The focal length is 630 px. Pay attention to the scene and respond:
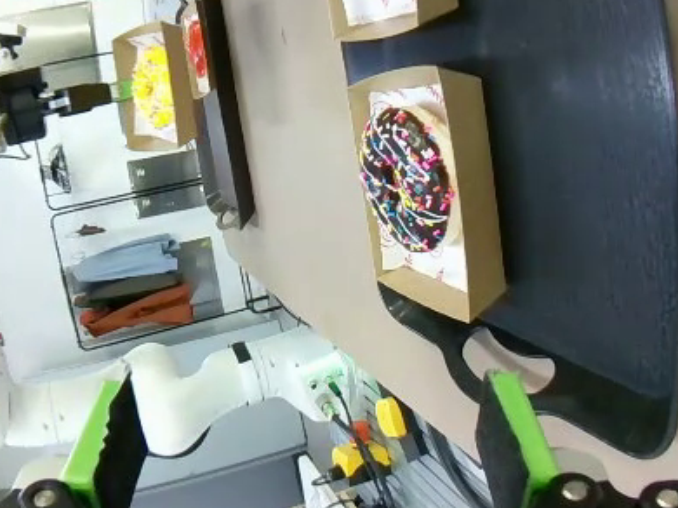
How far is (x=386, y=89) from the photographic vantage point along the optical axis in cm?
38.0

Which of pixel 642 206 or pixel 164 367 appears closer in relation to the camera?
pixel 642 206

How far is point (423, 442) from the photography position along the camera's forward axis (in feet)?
2.93

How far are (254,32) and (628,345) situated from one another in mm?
602

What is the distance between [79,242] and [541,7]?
432.0cm

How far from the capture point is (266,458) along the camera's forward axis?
15.534ft

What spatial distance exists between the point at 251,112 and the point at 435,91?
532mm

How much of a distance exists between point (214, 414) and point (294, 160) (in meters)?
0.57

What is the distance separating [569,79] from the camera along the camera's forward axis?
275 millimetres

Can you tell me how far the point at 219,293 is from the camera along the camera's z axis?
452.4 cm

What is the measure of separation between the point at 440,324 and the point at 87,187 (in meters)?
4.14

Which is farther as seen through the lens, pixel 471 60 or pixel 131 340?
pixel 131 340

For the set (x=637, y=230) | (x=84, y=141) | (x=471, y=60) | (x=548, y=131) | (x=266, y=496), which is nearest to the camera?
(x=637, y=230)

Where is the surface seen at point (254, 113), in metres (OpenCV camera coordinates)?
(-0.110, -0.183, 0.805)

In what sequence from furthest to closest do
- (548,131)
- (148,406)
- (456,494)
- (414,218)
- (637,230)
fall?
(148,406)
(456,494)
(414,218)
(548,131)
(637,230)

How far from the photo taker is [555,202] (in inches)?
12.11

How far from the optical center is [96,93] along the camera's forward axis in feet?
2.22

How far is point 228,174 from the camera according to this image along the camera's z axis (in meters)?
1.00

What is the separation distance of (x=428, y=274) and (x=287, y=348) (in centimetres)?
75.3

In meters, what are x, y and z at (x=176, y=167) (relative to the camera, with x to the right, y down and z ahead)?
(-1.146, -0.603, 4.320)

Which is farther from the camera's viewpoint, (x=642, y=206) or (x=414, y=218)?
(x=414, y=218)

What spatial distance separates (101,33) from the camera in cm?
399.1

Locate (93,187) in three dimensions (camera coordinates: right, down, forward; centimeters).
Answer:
(-170.2, -45.2, 412.5)
